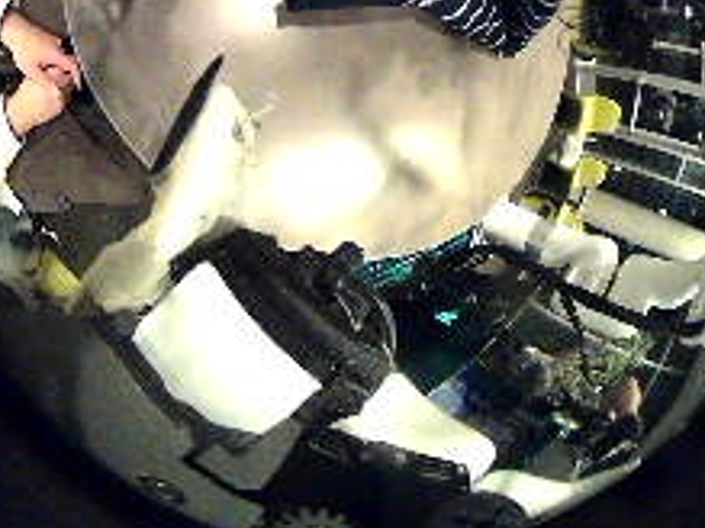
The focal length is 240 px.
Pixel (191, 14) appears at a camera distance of 0.076 metres.
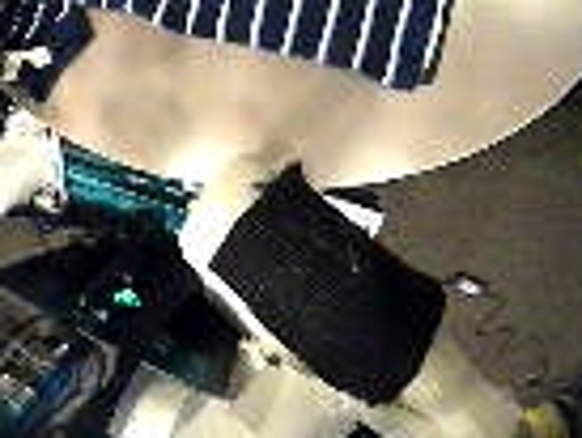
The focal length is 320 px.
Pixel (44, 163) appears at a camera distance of 0.382 metres.
